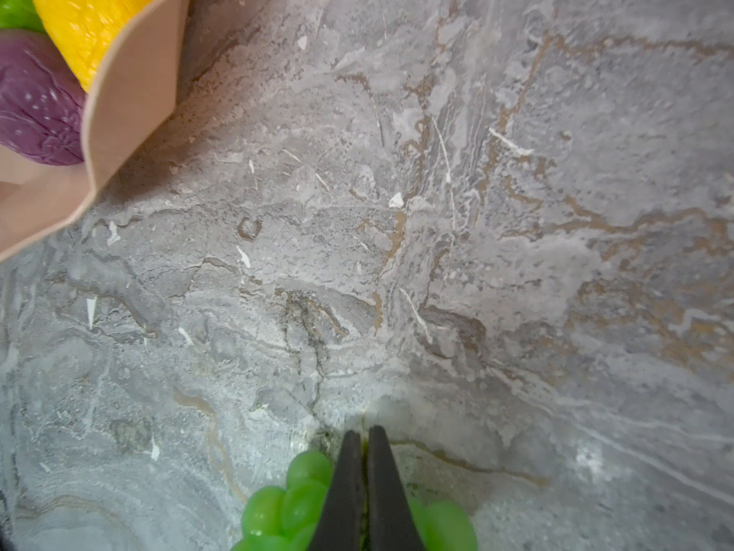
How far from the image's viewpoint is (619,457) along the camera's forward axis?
10.0 cm

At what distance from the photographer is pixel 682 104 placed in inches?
3.76

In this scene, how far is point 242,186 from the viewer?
0.152 metres

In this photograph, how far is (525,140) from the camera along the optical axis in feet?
0.361

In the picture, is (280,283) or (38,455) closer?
(280,283)

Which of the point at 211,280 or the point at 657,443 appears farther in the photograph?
the point at 211,280

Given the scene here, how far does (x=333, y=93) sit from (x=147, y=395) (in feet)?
0.598

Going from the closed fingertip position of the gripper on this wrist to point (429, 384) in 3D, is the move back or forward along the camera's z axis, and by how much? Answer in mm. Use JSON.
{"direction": "forward", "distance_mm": 25}

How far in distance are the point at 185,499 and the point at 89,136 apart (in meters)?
0.168

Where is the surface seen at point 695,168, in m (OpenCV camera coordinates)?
(0.099, -0.030, 0.094)

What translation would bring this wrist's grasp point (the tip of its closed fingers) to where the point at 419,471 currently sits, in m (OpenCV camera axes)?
(0.023, 0.022, 0.026)

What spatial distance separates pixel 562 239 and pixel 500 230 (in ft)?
0.065

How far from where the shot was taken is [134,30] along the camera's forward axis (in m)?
0.086

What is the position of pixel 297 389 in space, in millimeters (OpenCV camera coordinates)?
(-32, 48, 140)

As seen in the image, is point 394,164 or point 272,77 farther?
point 272,77

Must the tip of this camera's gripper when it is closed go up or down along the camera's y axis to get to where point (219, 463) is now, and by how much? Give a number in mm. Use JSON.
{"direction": "down", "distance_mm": 40}

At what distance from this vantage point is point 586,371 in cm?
10.3

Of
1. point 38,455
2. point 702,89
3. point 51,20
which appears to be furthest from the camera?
point 38,455

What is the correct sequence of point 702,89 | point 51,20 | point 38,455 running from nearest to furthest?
point 702,89, point 51,20, point 38,455

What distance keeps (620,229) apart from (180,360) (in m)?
0.202

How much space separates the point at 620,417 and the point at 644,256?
4.8 centimetres

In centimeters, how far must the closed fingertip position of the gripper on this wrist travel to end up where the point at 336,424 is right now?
4.1

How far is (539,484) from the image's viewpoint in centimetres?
10.7

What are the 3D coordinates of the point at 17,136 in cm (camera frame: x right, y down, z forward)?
(-17.0, -6.4, 14.4)

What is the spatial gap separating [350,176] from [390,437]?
10.3 cm

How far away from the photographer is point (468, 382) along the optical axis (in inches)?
4.55

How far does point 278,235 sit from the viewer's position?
0.145 meters
